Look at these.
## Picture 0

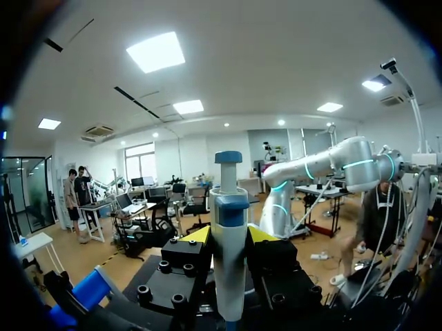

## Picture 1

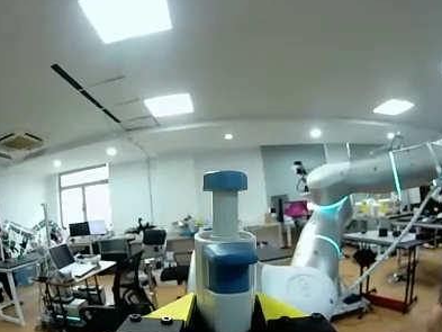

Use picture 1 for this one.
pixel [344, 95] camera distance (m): 3.15
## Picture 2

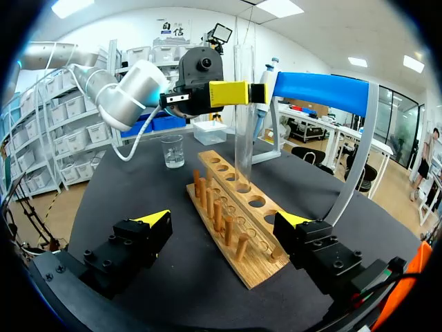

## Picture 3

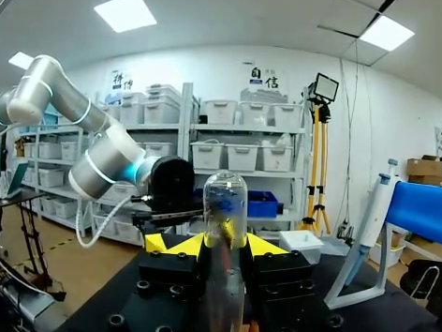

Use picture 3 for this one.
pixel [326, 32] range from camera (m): 1.72
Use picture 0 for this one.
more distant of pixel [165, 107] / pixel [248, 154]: pixel [248, 154]
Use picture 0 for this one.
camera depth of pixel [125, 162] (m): 5.19
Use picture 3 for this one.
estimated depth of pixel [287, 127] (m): 1.77
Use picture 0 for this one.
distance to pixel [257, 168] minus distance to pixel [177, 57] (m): 4.06
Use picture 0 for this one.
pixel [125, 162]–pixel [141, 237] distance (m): 5.27
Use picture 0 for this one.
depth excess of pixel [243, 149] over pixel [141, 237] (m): 4.07
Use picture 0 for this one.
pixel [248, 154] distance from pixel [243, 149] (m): 0.25
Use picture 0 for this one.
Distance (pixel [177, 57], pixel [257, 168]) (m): 4.56
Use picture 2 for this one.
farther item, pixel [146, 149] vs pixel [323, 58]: pixel [323, 58]
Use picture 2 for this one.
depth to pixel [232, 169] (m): 0.23
